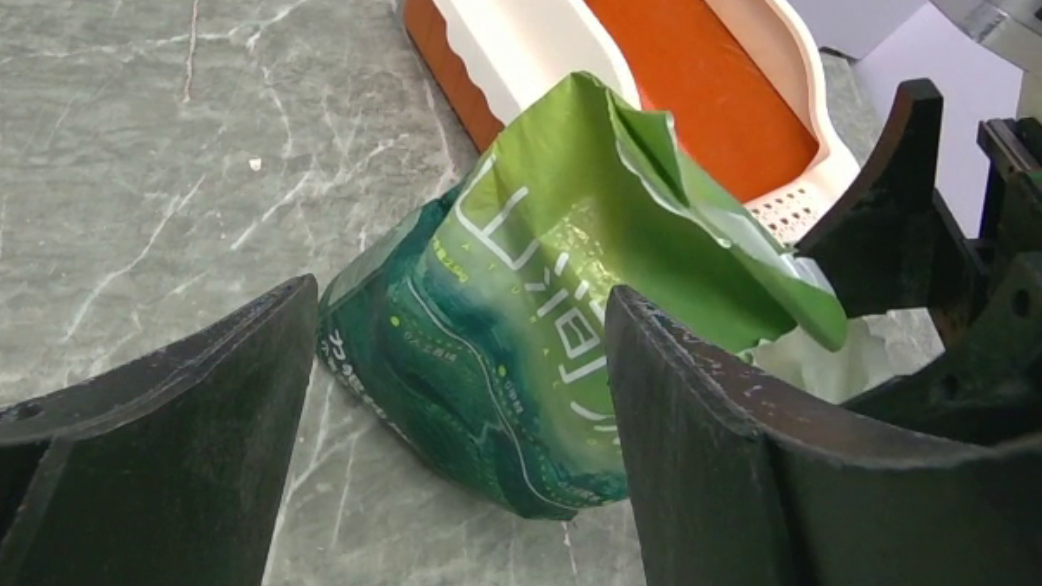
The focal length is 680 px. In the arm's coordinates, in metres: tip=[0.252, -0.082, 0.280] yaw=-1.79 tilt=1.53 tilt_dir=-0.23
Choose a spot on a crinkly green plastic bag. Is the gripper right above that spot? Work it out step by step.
Crinkly green plastic bag: at (463, 327)
Going straight down, the gripper lands at: (267, 535)
Gap right in the image ≈ 0.049 m
Gap up in the image ≈ 0.064 m
Image right, in the arm's axes = (cos(yaw), sin(yaw)) = (cos(-1.79), sin(-1.79)) = (-0.217, -0.976)
Image up, in the arm's axes = (-sin(yaw), cos(yaw)) = (0.976, -0.217)
Move = gap right · image right + gap up · image up = 0.049 · (-0.217, -0.976) + 0.064 · (0.976, -0.217) = (0.052, -0.062) m
Target = tip + move = (0.252, -0.082) + (0.052, -0.062) = (0.304, -0.144) m
Length of the move = √(0.052² + (-0.062)²) = 0.081 m
Lined up (within 0.02 m)? 0.081 ≥ 0.02, so no
